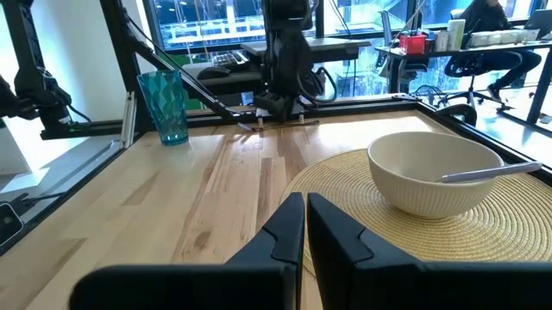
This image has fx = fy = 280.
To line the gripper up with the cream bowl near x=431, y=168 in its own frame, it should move 206 millimeters to the right and 102 millimeters down.
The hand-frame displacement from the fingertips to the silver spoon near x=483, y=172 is 204 millimeters to the right, 64 millimeters down and 173 millimeters forward.
